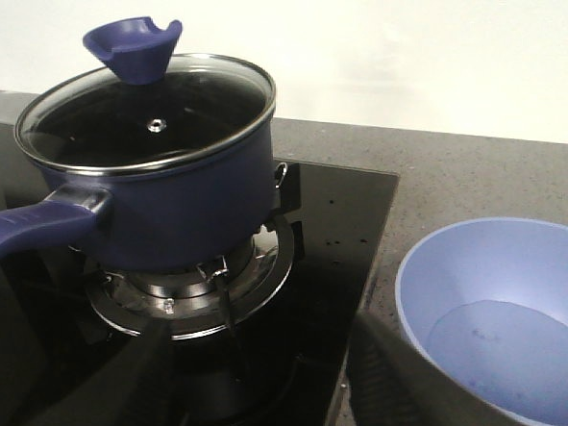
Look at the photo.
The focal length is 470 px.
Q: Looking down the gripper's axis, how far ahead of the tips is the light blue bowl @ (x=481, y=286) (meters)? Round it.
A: Roughly 0.19 meters ahead of the tips.
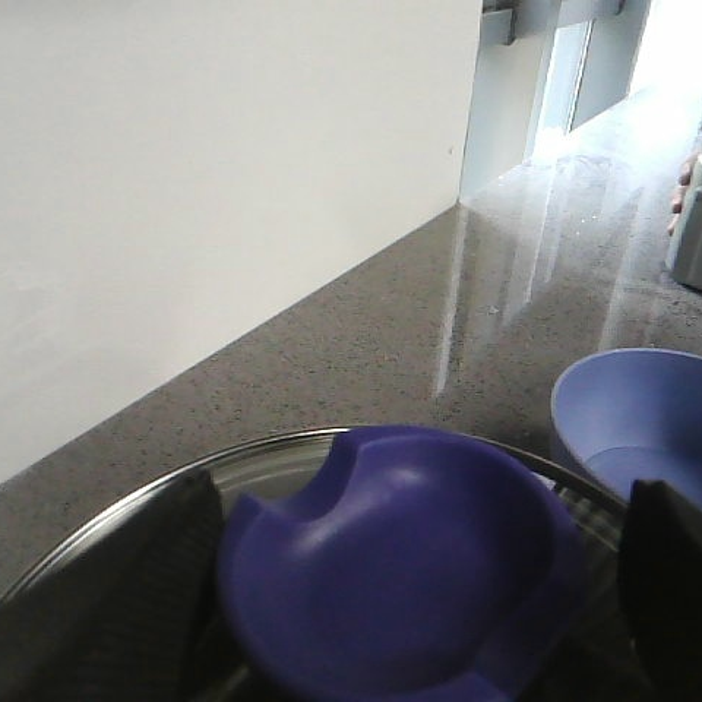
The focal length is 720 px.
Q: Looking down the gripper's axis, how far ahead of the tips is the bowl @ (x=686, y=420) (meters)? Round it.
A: Roughly 0.28 meters ahead of the tips.
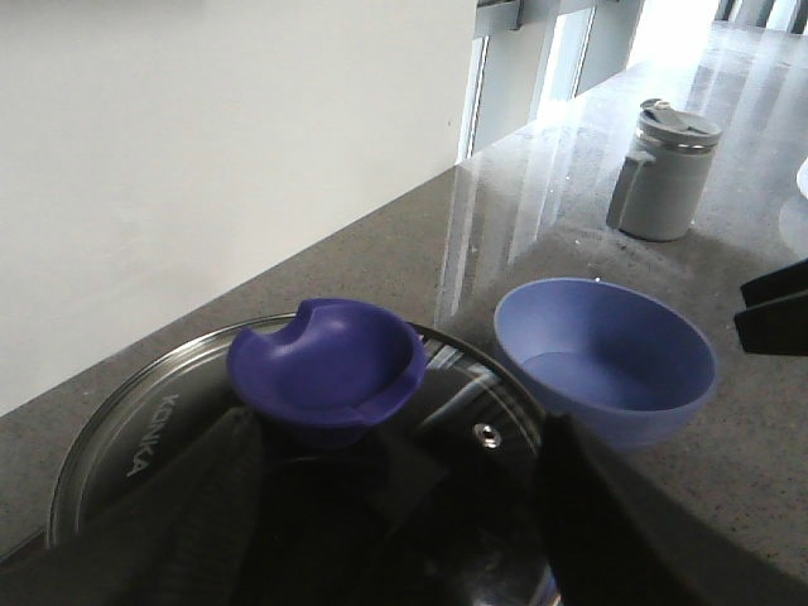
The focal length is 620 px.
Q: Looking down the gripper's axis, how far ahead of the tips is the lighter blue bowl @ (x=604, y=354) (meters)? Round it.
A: Roughly 0.34 meters ahead of the tips.
